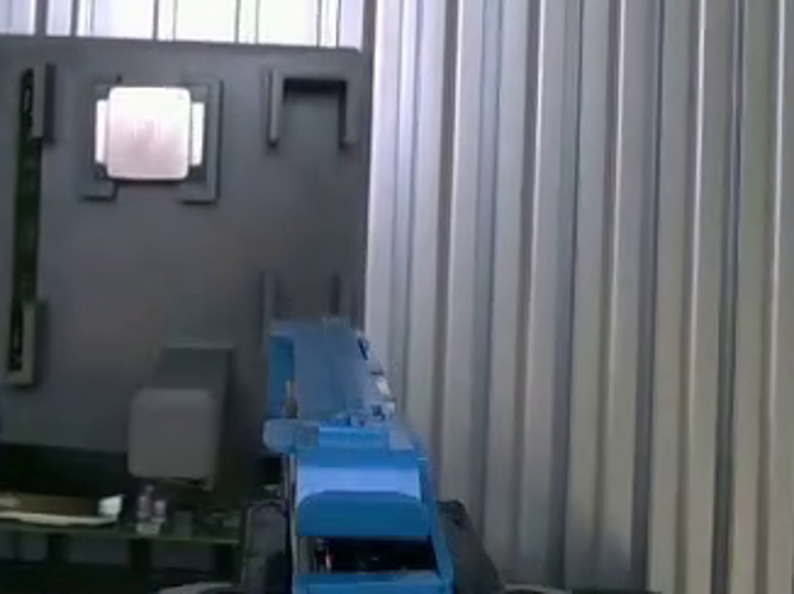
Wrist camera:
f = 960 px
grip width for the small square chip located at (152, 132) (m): 0.05
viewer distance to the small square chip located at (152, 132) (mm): 434
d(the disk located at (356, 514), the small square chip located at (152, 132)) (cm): 33
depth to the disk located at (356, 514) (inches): 4
